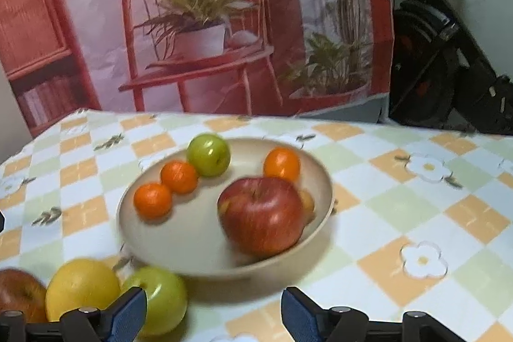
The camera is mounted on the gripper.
**Question:** False or true: from the camera, it is false that the red apple located at column 260, row 211 is left of the green apple located at column 166, row 292?
**Answer:** true

**Question:** Would cropping away the left half of this picture keep the green apple located at column 166, row 292 in view?
**Answer:** no

